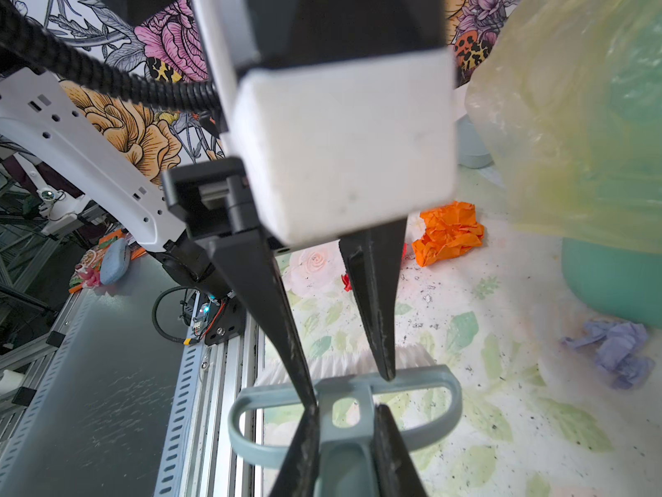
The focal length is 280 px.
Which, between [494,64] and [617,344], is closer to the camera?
[494,64]

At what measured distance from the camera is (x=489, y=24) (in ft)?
1.923

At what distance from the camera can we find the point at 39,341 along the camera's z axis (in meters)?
0.653

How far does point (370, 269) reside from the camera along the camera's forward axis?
11.5 centimetres

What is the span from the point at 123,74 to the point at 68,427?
62.5 centimetres

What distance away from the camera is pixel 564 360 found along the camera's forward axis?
0.248 meters

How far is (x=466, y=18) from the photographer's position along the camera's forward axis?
575mm

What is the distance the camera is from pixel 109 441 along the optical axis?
42.4 centimetres

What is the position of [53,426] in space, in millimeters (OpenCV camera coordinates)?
(-481, 290, 497)

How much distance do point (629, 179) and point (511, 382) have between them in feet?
0.677

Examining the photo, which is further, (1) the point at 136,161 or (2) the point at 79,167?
(1) the point at 136,161

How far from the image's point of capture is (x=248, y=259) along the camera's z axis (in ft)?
0.346

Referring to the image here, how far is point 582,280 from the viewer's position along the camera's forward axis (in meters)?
0.245

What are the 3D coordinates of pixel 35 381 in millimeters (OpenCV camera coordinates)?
(-615, 260, 604)

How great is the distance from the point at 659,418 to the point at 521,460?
11.1 centimetres

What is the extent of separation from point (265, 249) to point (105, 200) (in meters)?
0.329

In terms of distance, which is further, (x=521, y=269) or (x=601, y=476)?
(x=521, y=269)

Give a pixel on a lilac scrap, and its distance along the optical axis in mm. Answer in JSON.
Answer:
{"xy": [615, 348], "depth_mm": 220}
